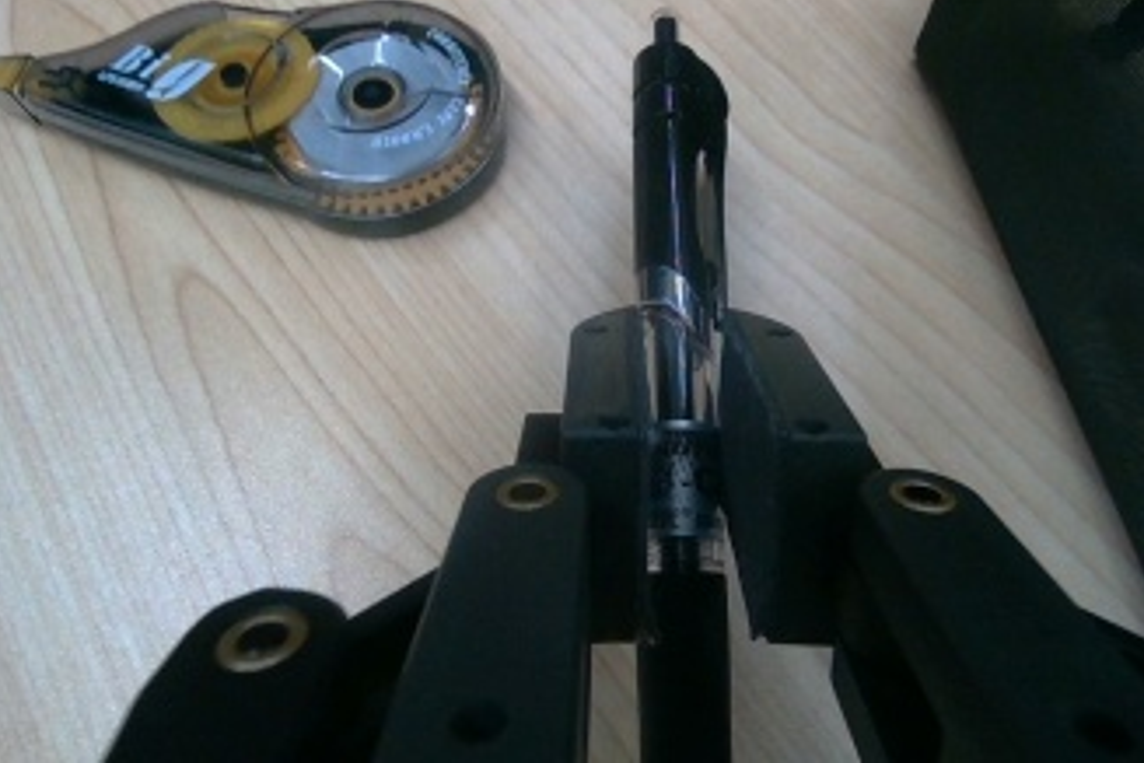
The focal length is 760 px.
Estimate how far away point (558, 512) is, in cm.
7.0
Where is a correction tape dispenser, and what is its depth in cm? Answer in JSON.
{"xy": [323, 106], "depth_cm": 14.1}
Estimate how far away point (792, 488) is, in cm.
7.5
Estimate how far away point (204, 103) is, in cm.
14.0
